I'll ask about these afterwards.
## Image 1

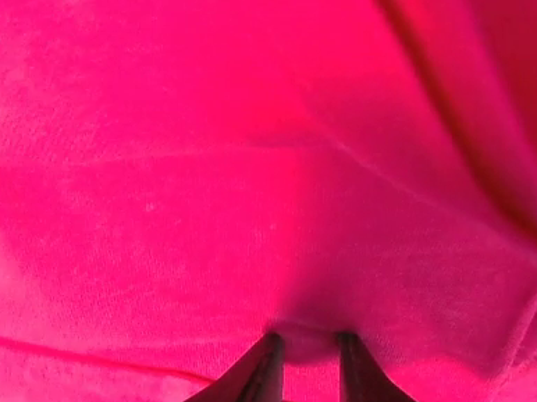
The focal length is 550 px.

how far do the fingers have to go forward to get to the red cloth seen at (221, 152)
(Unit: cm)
0.7 cm.
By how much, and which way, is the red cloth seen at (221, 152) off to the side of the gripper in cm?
1.6 cm left.
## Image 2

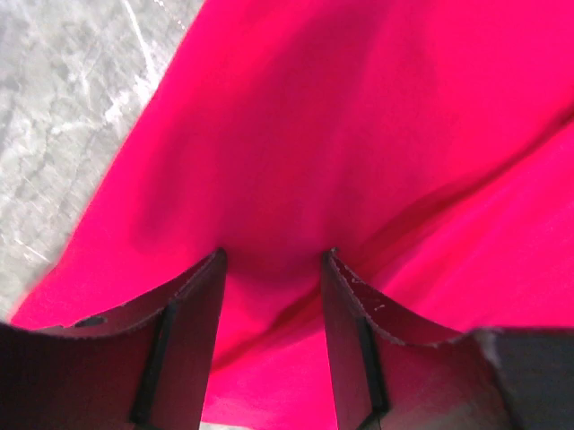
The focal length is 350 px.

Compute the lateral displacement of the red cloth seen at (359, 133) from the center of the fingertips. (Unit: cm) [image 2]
3.1 cm right.
